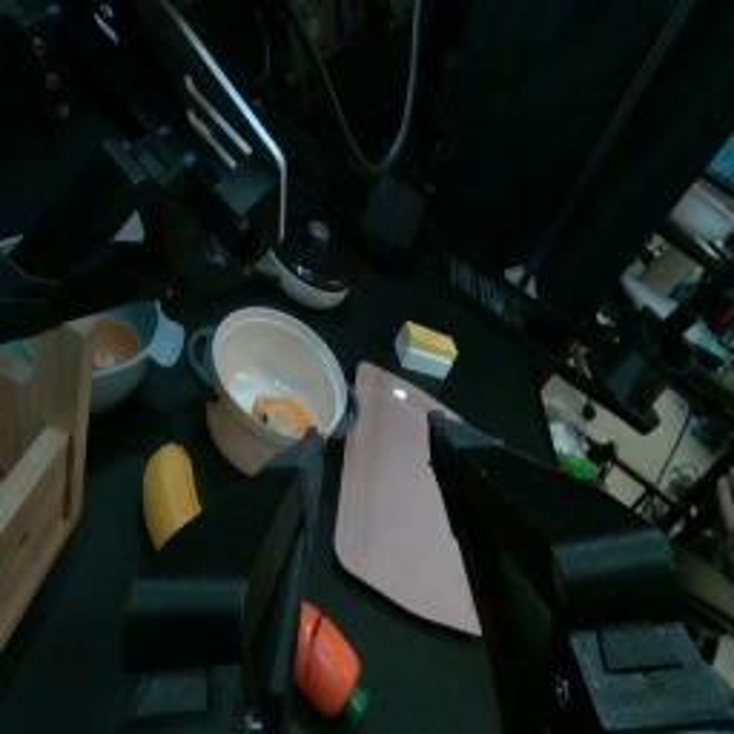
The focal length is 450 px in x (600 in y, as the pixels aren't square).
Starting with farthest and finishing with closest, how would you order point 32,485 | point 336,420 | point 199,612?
point 336,420
point 32,485
point 199,612

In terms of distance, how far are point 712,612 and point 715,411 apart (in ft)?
0.98

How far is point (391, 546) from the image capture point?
0.39 m

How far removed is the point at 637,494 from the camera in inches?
69.36

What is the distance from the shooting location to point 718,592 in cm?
77.5

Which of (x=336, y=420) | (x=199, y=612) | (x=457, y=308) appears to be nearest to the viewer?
(x=199, y=612)

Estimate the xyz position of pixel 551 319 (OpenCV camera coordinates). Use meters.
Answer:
(0.361, -0.076, 0.880)

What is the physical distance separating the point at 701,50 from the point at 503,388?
0.52 metres

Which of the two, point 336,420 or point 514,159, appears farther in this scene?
point 514,159

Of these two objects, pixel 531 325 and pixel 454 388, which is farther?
pixel 531 325

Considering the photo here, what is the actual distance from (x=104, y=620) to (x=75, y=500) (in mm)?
55

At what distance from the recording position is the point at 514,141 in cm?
81.7

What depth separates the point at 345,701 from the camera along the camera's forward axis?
27.1 centimetres

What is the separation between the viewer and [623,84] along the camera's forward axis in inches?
29.82

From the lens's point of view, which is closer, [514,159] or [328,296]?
[328,296]

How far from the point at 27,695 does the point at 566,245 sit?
901 mm

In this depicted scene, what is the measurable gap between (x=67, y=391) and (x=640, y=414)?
843mm

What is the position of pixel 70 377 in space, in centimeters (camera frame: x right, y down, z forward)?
(-14.3, 0.2, 21.4)

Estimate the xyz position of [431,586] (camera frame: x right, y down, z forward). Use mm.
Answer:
(54, 138, 383)

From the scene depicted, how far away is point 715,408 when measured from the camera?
878 millimetres

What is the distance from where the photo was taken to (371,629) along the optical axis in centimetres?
33.5

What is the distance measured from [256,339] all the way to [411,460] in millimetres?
180

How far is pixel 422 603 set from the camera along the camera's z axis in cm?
36.4
